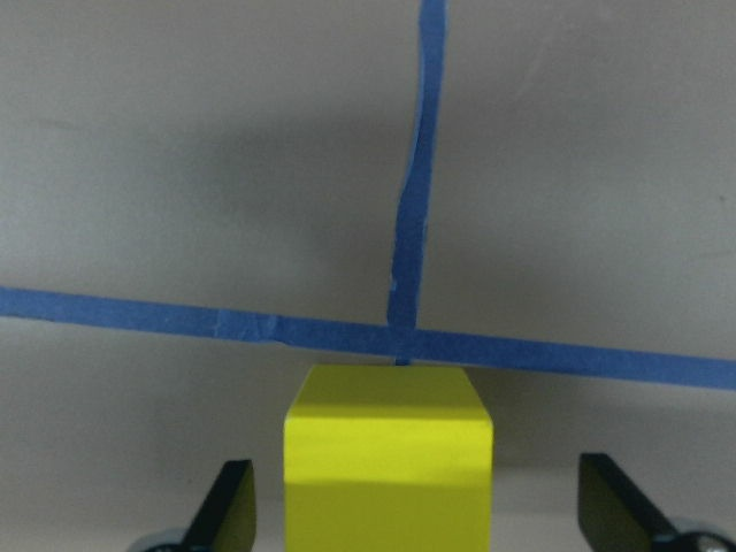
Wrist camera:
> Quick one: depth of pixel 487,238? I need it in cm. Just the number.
17.4
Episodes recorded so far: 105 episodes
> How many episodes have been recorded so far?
So far, 105 episodes have been recorded.
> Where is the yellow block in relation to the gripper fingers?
Between the two fingers
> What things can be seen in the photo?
There is a yellow block, strips of blue tape, a greyish surface and two dark gripper fingers.
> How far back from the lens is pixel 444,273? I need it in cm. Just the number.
17.5
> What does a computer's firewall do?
Filters network traffic
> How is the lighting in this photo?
The lighting is rather dim, with soft shadows on the surface.
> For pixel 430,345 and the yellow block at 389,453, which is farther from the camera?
pixel 430,345
